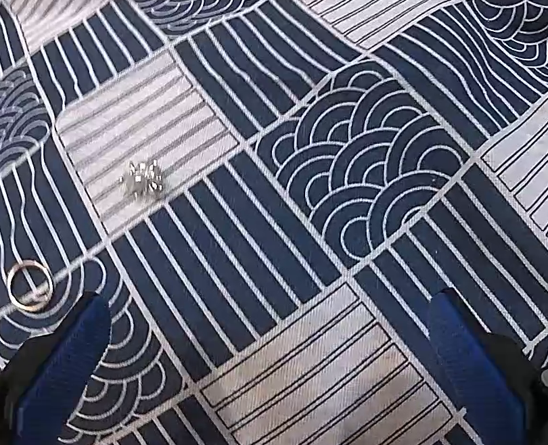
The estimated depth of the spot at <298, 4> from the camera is 8.1in.
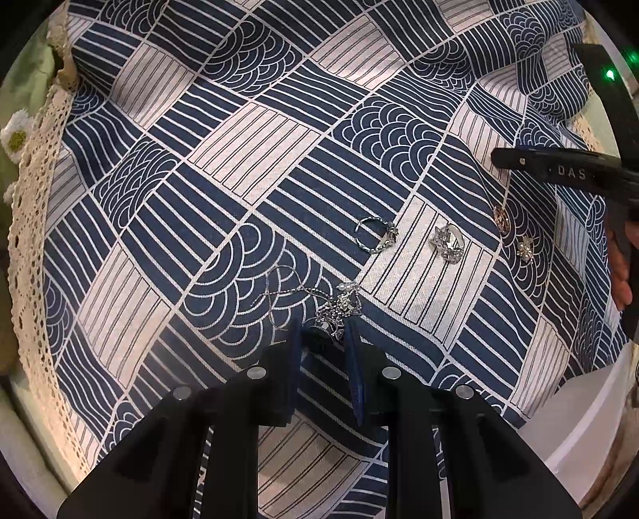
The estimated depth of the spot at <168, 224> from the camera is 5.4in.
